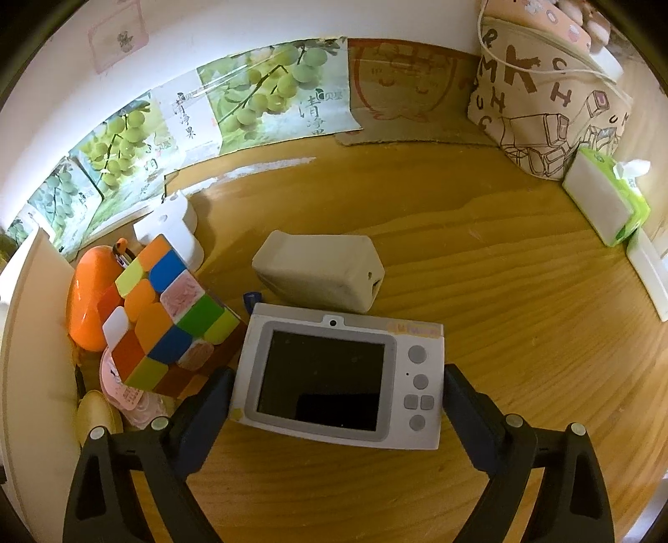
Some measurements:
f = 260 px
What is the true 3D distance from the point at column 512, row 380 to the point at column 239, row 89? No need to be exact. 36 centimetres.
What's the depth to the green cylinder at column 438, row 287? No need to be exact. I don't see the green cylinder anywhere in the frame.
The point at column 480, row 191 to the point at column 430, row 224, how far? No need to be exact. 7 centimetres.
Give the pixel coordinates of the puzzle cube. column 166, row 317
